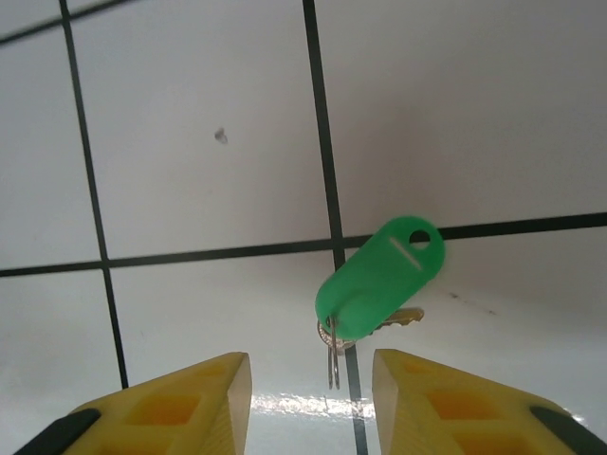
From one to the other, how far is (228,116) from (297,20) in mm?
39

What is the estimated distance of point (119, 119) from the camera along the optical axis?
0.147 metres

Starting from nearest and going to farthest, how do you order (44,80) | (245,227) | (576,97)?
1. (576,97)
2. (245,227)
3. (44,80)

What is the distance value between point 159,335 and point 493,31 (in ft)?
0.515

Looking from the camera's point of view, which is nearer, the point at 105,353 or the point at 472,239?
the point at 472,239

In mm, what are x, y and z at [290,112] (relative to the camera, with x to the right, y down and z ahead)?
(-4, -40, 126)

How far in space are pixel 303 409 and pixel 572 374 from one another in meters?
0.087

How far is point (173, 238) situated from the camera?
145 mm

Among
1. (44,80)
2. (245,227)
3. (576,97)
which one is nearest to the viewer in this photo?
(576,97)

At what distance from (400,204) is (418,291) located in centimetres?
2.8

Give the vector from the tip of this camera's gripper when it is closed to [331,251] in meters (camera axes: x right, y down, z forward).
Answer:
(0.007, -0.028, 0.034)

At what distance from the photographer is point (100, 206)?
0.154 meters

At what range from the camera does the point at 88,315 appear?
16.1 centimetres

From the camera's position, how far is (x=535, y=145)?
0.349 ft

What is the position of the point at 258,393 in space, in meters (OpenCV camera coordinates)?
(-0.017, 0.061, 0.141)

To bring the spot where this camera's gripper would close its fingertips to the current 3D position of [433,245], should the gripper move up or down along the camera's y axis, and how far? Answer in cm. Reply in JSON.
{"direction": "up", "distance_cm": 3.0}

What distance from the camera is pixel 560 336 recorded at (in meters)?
0.109

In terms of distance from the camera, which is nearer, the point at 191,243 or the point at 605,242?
the point at 605,242

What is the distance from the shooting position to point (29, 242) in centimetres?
16.7

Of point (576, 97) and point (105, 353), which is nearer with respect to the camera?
point (576, 97)

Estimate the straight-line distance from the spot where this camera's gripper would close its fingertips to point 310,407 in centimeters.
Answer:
5.1

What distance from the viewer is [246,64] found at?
5.08 inches

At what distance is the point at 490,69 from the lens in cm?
10.8

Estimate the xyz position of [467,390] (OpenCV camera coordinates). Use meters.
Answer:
(0.031, 0.030, 0.070)

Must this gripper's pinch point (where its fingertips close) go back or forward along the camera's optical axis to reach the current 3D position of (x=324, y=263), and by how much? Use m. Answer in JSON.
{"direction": "forward", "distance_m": 0.035}

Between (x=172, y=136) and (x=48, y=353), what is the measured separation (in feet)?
0.387

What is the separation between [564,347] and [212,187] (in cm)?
12.4
